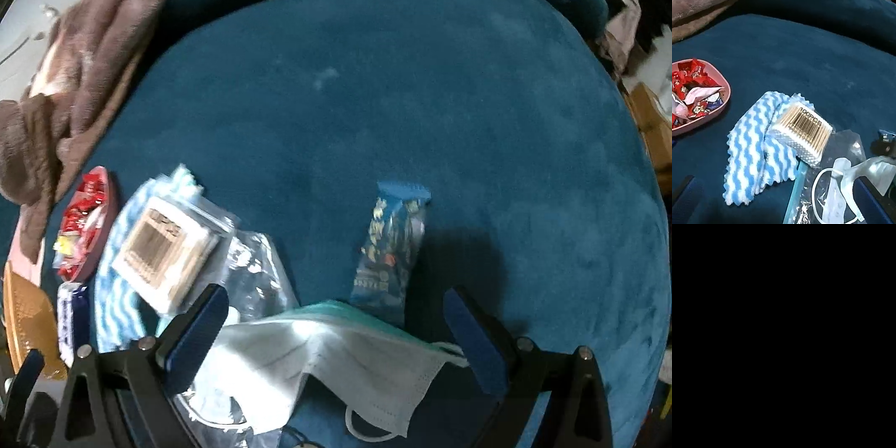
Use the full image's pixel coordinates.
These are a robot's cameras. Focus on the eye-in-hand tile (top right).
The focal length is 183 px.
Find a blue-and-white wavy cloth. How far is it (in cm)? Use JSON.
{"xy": [750, 159], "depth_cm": 18.6}
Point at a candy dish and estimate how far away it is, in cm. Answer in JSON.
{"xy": [681, 97], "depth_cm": 23.1}
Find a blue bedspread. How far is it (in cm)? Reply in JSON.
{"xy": [839, 62], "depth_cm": 41.6}
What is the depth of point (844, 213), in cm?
20.1
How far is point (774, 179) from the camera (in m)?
0.184
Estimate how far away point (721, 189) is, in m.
0.195
